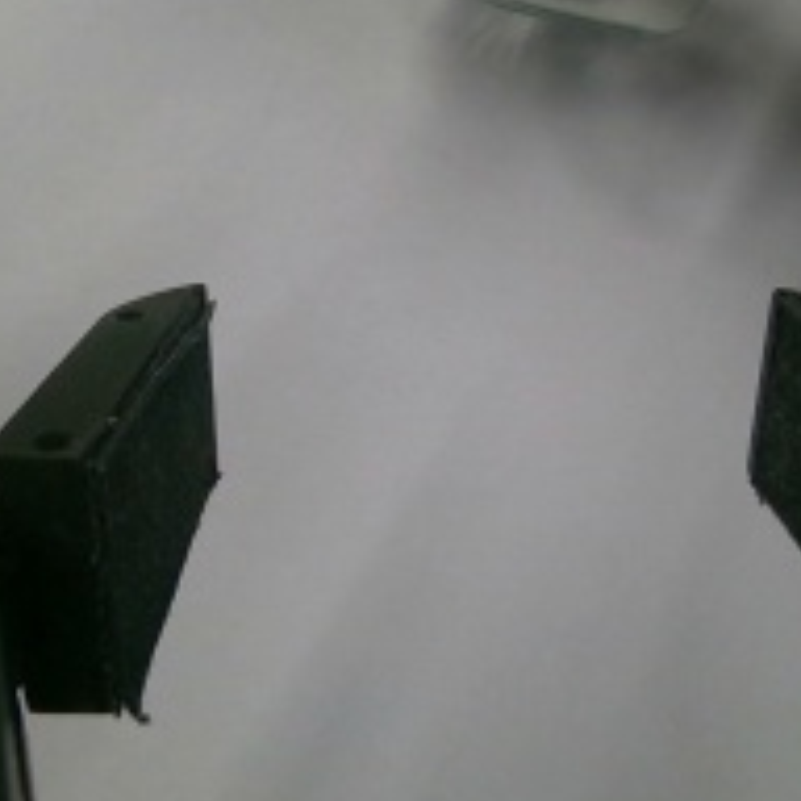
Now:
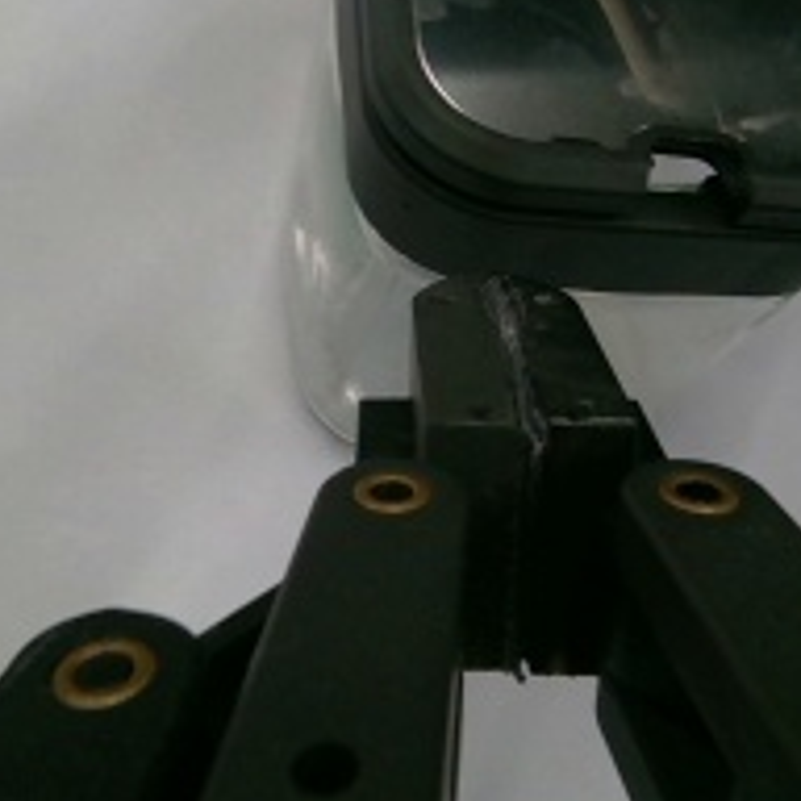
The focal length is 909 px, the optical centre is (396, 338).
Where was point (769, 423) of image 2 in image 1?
out of view
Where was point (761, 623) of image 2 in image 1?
on the gripper
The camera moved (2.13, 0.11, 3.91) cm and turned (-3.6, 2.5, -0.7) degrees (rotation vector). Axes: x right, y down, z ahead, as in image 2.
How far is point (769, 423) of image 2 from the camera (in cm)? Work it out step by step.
Same point in image 1: out of view, so can't triangulate
Depth ≈ 19.6 cm
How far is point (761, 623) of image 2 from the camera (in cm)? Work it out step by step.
Same point in image 1: it moves with the camera, so can't triangulate
Depth ≈ 5.8 cm
